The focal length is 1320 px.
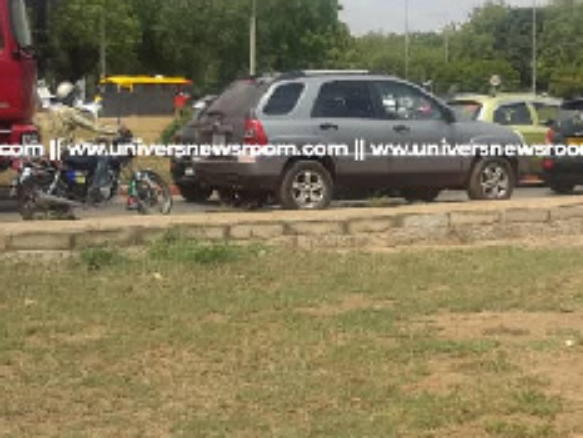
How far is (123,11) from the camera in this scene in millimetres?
60265

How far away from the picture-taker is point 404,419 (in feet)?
20.9

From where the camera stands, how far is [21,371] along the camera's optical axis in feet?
24.6

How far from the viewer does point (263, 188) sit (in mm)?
15212

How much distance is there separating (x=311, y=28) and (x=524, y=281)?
197 ft

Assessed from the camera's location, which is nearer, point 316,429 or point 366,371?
point 316,429

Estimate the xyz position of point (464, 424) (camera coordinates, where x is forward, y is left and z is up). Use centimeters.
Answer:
(632, -83, -99)

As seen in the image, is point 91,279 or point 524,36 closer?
point 91,279

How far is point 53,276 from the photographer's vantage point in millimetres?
10642

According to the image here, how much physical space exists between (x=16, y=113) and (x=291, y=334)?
902 centimetres

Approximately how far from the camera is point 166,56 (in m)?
66.9

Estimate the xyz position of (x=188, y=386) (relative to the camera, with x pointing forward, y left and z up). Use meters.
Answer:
(7.15, 0.55, -0.90)

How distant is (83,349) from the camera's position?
8077 mm

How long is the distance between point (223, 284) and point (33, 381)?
3263 millimetres

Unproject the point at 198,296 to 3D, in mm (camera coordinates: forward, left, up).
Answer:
(9831, 681, -573)

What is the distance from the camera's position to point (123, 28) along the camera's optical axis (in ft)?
196

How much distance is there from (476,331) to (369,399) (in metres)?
1.97

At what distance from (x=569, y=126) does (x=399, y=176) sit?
407 cm

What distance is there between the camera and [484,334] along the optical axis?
848 centimetres

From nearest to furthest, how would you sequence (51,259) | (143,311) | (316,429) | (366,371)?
1. (316,429)
2. (366,371)
3. (143,311)
4. (51,259)

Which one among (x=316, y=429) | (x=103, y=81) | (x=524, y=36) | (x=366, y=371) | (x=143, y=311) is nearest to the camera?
(x=316, y=429)

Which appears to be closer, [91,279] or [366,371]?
[366,371]

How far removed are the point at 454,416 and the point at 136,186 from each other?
9664mm
